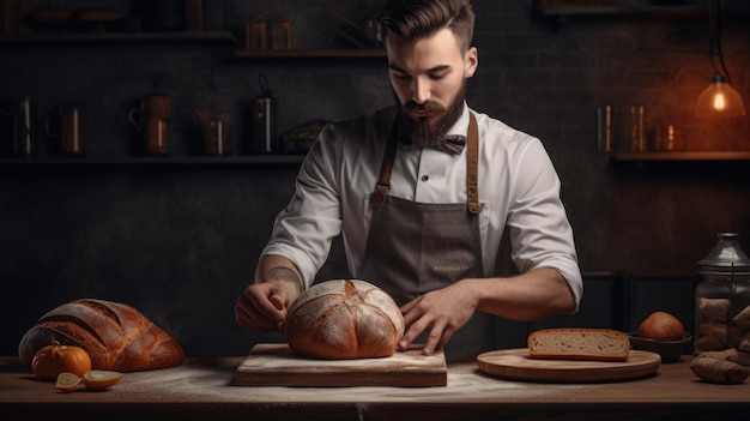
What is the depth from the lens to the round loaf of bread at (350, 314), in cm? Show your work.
Edge pixels: (282, 324), (404, 324)
Physical size across the view ≈ 22.8 cm
Size in the image = 404 - 282 = 122 px
Focal length ≈ 950 px
Depth = focal length · physical size / size in the image = 950 · 22.8 / 122 = 177.5 cm
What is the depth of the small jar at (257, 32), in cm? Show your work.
Edge pixels: (256, 15), (256, 50)
Physical size across the view ≈ 15.9 cm
Size in the image = 50 - 15 = 35 px
Depth = focal length · physical size / size in the image = 950 · 15.9 / 35 = 431.6 cm
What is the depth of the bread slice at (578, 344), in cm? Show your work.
Edge pixels: (527, 342), (630, 346)
Physical size across the view ≈ 19.6 cm
Size in the image = √((630 - 527)² + (346 - 342)²) = 103 px
Depth = focal length · physical size / size in the image = 950 · 19.6 / 103 = 180.8 cm
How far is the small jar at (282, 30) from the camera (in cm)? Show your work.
Edge pixels: (281, 15), (281, 49)
Physical size across the view ≈ 15.7 cm
Size in the image = 49 - 15 = 34 px
Depth = focal length · physical size / size in the image = 950 · 15.7 / 34 = 438.7 cm
